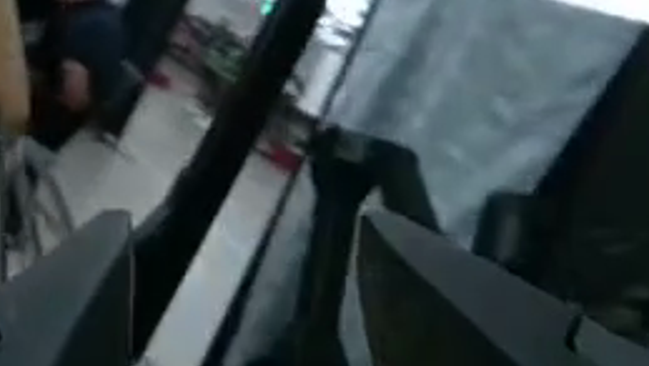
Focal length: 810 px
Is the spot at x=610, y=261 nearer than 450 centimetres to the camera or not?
Yep

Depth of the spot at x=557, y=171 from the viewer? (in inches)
Approximately 86.5 inches

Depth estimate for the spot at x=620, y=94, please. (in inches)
Approximately 83.7 inches

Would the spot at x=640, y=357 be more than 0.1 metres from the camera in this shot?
Nope

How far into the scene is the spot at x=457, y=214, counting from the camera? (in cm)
Approximately 238.0 centimetres

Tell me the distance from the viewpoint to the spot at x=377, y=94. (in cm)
Approximately 268.6 centimetres

